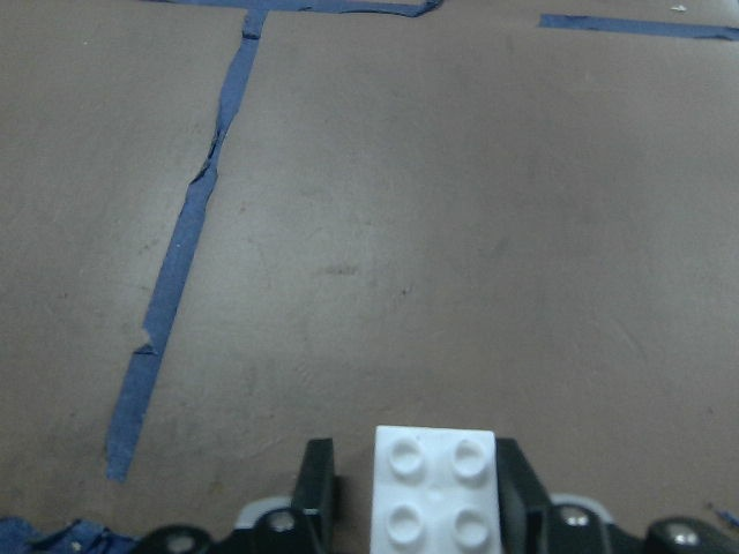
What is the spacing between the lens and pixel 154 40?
0.825ft

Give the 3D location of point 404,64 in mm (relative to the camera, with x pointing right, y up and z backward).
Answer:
(15, 97, -244)

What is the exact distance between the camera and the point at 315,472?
136 millimetres

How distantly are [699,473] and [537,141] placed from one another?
134 mm

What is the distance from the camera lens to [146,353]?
177 mm

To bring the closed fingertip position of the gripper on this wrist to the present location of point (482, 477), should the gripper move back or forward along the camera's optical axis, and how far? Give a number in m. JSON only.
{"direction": "back", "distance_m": 0.022}

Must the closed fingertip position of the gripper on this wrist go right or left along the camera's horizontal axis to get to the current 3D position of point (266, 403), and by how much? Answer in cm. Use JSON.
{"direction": "left", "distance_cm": 4.5}

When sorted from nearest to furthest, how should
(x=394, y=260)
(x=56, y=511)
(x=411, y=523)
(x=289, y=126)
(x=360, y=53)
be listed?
(x=411, y=523)
(x=56, y=511)
(x=394, y=260)
(x=289, y=126)
(x=360, y=53)

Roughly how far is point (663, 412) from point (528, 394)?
0.042 metres

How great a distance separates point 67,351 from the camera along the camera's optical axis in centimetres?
17.7

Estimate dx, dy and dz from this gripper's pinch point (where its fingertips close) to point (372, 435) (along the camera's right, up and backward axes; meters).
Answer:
(-0.012, 0.009, -0.004)

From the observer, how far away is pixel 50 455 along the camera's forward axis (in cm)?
16.1

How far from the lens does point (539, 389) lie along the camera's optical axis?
171mm

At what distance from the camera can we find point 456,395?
170 millimetres

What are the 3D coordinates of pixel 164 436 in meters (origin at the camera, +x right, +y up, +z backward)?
(-0.063, -0.049, -0.164)

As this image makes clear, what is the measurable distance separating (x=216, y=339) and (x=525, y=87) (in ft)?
0.555

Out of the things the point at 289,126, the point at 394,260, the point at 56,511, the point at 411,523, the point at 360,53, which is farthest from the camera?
the point at 360,53

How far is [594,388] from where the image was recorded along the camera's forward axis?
171 millimetres

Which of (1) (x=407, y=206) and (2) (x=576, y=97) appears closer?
(1) (x=407, y=206)

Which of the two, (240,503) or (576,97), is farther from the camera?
(576,97)

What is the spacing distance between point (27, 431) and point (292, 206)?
11.4cm

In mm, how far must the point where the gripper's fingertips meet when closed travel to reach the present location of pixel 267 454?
43

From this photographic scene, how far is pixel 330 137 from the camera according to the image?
22.2 centimetres

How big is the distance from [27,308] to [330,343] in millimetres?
106

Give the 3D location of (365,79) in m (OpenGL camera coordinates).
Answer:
(-0.003, 0.088, -0.239)

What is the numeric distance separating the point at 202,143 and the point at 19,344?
10.1cm

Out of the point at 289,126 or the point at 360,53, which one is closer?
the point at 289,126
